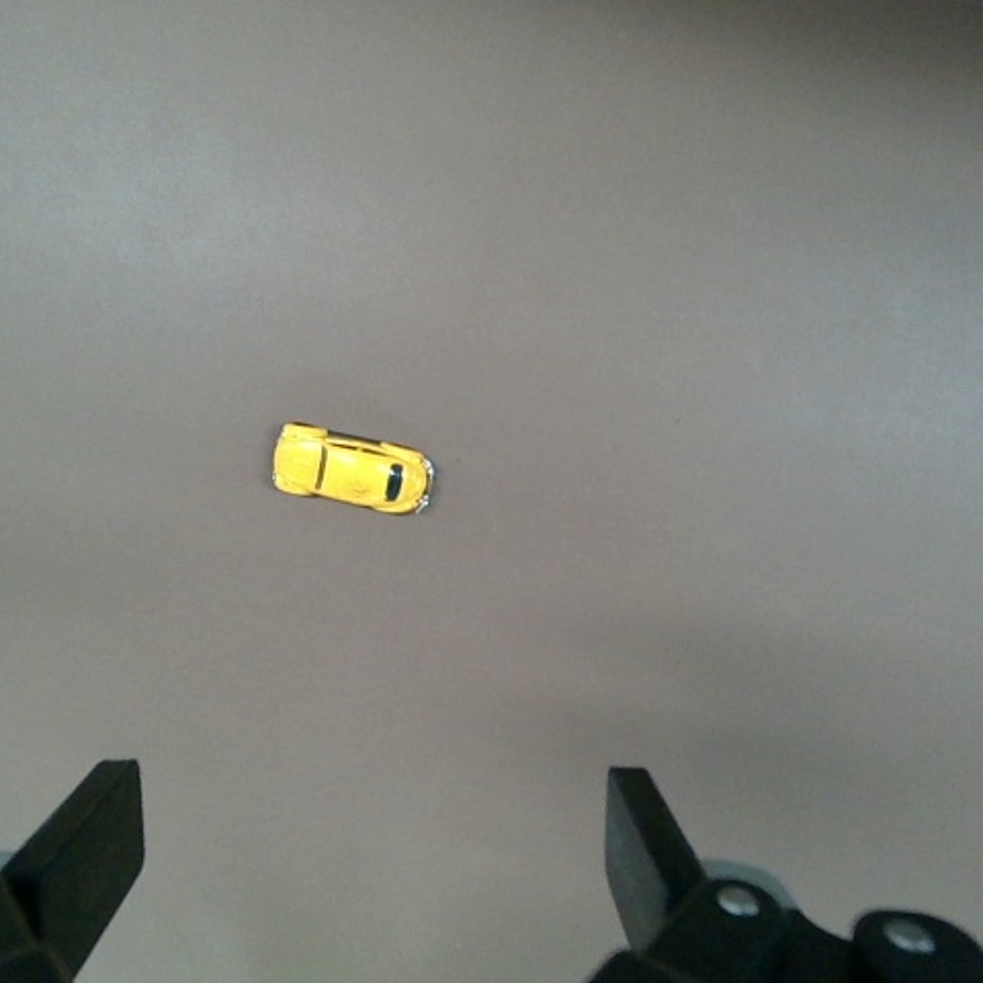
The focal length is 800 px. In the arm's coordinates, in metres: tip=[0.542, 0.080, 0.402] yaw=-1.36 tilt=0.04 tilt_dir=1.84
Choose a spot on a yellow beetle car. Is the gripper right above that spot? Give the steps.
Yellow beetle car: at (379, 476)
Spot straight below the gripper: (434, 511)
Offset right in the picture: about -0.035 m
Offset up in the picture: about 0.029 m
Picture right, in the arm's axes = (cos(yaw), sin(yaw)) = (cos(-1.36), sin(-1.36)) = (0.209, -0.978)
Picture up, in the arm's axes = (-sin(yaw), cos(yaw)) = (0.978, 0.209)
Move = offset right * picture right + offset up * picture up = -0.035 * (0.209, -0.978) + 0.029 * (0.978, 0.209) = (0.021, 0.040) m
Target = tip + move = (0.542, 0.080) + (0.021, 0.040) = (0.563, 0.120) m
Distance to move = sqrt(0.021^2 + 0.040^2) = 0.045 m
Lined up (within 0.02 m)? 0.045 >= 0.02, so no
